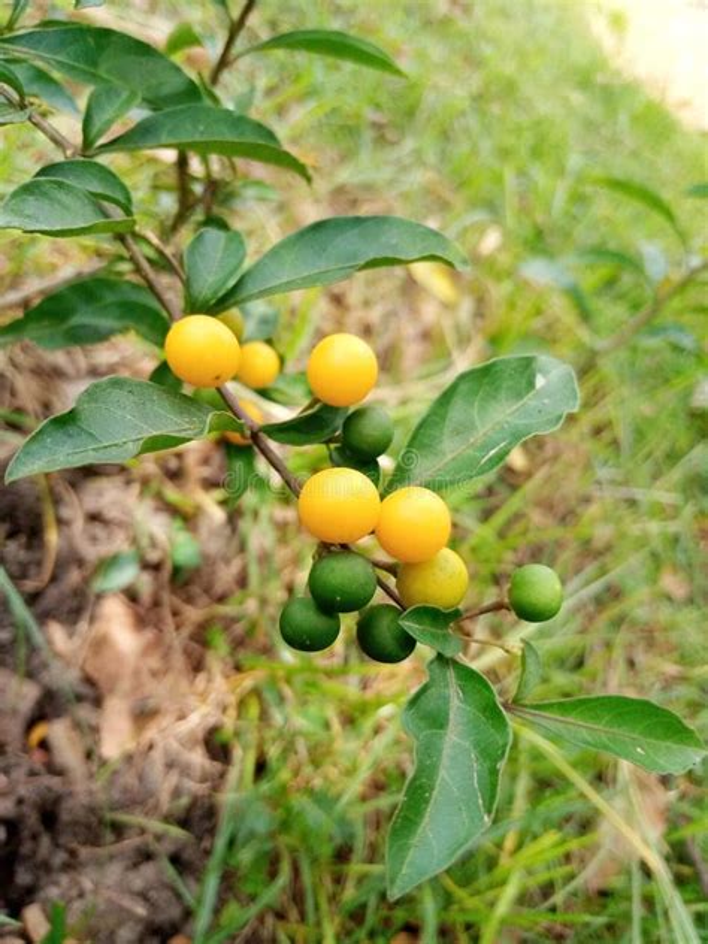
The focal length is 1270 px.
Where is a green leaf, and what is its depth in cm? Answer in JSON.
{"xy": [342, 253], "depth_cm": 18.8}
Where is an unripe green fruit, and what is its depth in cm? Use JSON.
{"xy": [342, 581], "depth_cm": 16.5}
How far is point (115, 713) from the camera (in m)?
0.25
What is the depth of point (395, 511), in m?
0.17
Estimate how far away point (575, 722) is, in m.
0.18
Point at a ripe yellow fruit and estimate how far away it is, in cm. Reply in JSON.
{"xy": [339, 505], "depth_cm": 16.3}
